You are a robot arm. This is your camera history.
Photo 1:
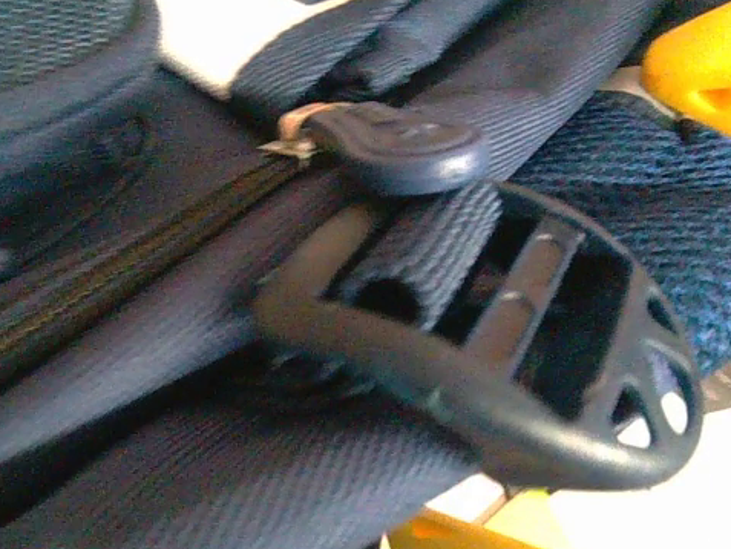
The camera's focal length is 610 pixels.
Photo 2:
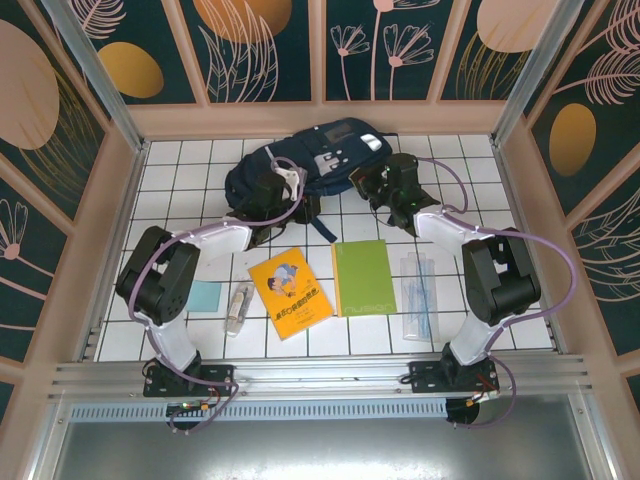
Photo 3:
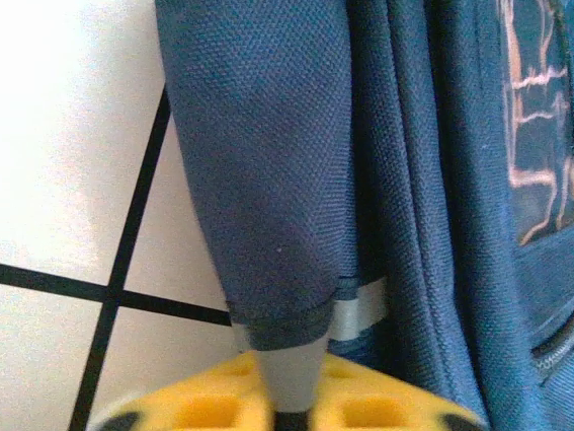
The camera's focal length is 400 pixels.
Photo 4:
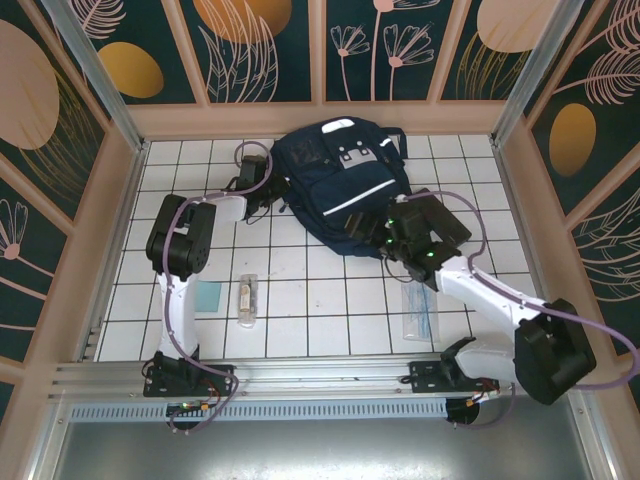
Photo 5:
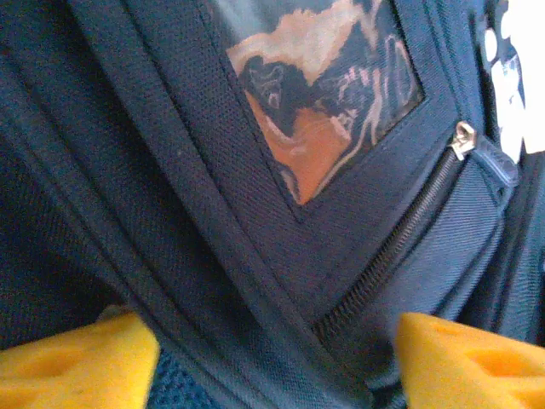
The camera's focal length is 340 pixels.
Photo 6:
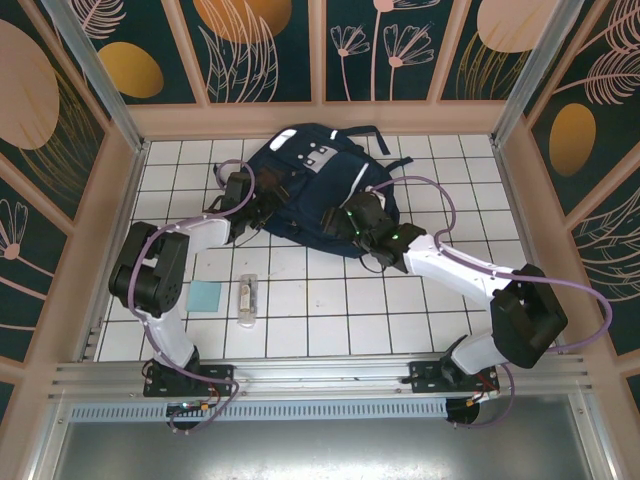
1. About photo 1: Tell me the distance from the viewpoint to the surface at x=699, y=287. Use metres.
Depth: 0.097 m.
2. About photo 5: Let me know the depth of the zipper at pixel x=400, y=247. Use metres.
0.123 m.
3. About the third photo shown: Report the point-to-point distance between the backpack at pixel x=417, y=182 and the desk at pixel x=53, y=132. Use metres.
Close to 0.088 m.
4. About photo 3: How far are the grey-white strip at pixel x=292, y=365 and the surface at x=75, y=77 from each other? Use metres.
approx 0.084 m
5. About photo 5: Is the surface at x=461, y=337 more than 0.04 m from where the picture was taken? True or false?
True.
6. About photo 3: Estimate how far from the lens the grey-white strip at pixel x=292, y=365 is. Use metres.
It's roughly 0.069 m from the lens.
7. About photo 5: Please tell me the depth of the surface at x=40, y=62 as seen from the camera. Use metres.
Close to 0.066 m.
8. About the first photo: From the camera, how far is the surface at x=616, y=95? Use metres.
About 0.129 m.
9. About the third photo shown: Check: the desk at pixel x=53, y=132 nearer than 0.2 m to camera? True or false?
True.
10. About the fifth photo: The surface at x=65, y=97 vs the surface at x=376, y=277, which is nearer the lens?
Looks like the surface at x=65, y=97.
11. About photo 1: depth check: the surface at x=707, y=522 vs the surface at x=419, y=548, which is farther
The surface at x=707, y=522, I'd say.
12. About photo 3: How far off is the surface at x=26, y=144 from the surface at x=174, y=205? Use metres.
approx 0.036 m
